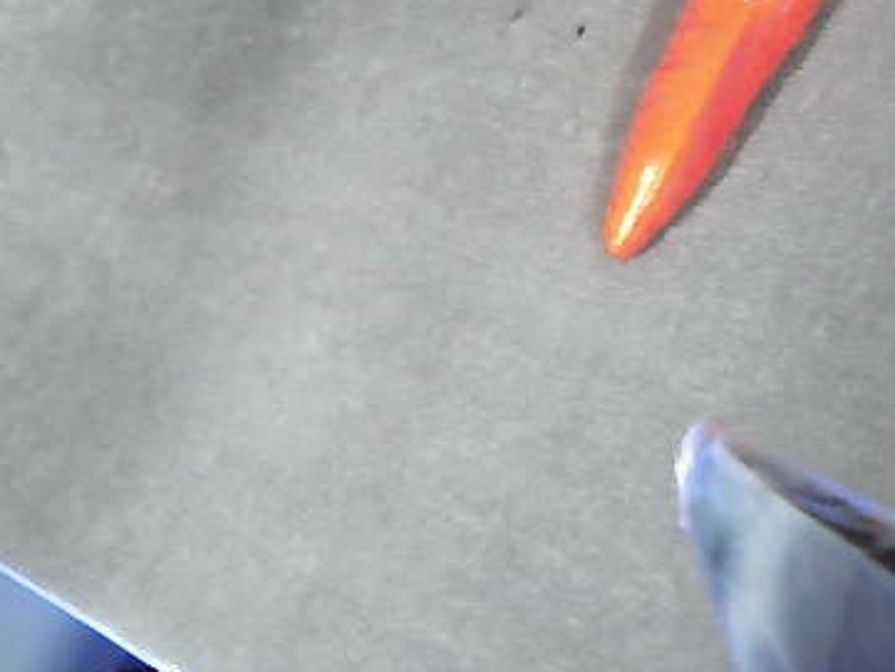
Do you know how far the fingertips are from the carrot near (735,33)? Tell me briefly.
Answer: The carrot near (735,33) lies roughly 0.265 m from the fingertips.
